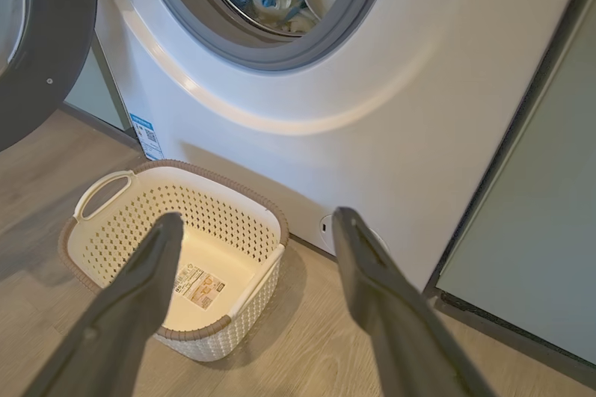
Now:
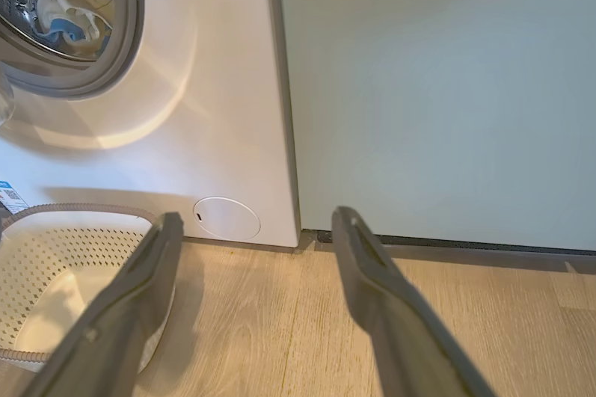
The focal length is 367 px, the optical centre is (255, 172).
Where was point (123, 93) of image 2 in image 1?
[303, 82]
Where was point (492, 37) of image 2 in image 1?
out of view
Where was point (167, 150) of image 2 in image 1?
[324, 155]
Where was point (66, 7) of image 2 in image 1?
out of view
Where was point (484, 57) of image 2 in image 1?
out of view
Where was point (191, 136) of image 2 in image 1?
[360, 152]
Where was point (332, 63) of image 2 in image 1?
[595, 142]
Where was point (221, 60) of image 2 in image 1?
[444, 90]
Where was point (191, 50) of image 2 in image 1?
[411, 66]
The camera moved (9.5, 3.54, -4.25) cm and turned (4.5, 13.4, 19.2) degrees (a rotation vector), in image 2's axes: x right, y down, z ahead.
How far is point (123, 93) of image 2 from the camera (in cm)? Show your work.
Match in image 1: (303, 82)
Lens distortion: small
Without the rotation = (303, 82) rotated by (-4.5, -13.4, -19.2) degrees = (191, 115)
Disparity in x = 191 − 123 = 68 px
Pixels from centre = 191 − 255 = -64 px
Depth = (focal length × move right − pixels from centre × move ahead) ÷ disparity = (367 × 9.5 − (-64) × (-4.25)) ÷ 68 = (3486.5 − 272) ÷ 68 = 3214.5 ÷ 68 = 47.3 cm
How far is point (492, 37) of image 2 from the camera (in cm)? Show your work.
Match in image 1: out of view, so can't triangulate
Depth ≈ 31.4 cm
